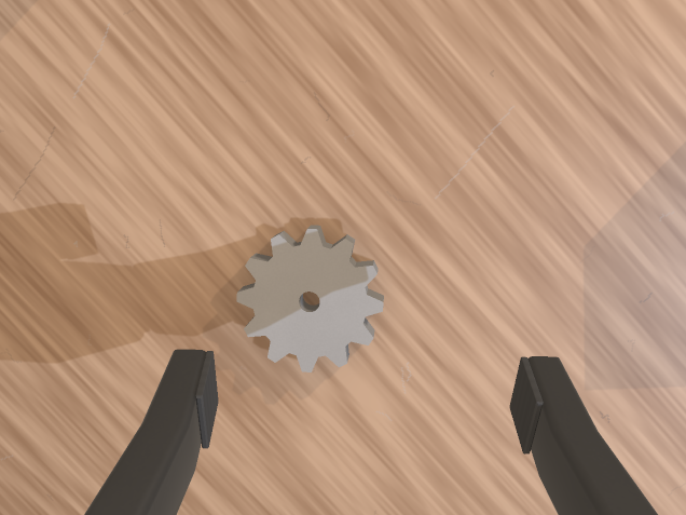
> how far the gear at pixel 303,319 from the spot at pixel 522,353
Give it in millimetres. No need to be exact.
I get 86 mm.
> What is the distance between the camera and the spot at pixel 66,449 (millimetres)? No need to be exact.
Looks like 281 mm.
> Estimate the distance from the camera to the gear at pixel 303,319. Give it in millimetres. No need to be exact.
Somewhere near 251 mm.
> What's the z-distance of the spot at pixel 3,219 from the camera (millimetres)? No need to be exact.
That's 265 mm.
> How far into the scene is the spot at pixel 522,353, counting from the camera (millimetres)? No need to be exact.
The spot at pixel 522,353 sits about 257 mm away.
